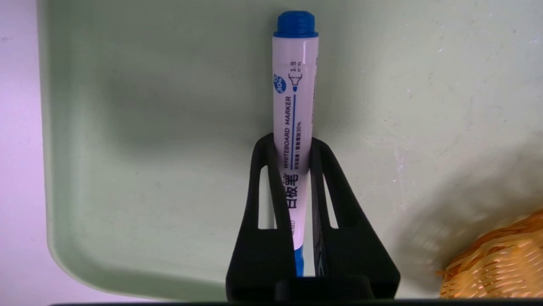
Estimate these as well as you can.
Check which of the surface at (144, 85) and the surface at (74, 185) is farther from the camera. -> The surface at (74, 185) is the more distant one.
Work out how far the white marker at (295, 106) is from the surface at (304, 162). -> Estimated: 3.2 centimetres.
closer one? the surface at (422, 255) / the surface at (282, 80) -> the surface at (282, 80)
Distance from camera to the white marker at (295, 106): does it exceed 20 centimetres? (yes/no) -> no
